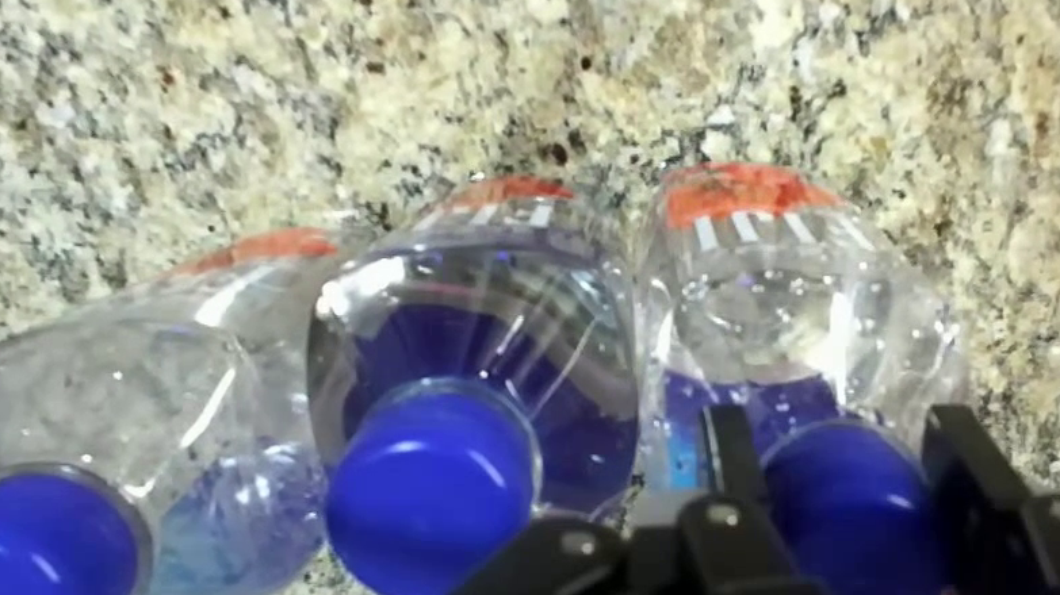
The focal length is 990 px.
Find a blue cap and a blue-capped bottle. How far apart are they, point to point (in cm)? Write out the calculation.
Blue cap: pixel (6, 583), depth: about 14.1 cm
Blue-capped bottle: pixel (475, 390), depth: about 16.1 cm
Offset in the image plane: about 6.9 cm
Depth offset = 16.1 - 14.1 = 2.0 cm
Distance = sqrt(offset in the image plane^2 + depth offset^2) = sqrt(6.9^2 + 2.0^2) = 7.2 cm
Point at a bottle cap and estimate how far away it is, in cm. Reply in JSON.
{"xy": [854, 522], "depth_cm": 14.6}
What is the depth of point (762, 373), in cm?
18.5
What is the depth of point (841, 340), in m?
0.188
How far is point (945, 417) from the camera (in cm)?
16.3
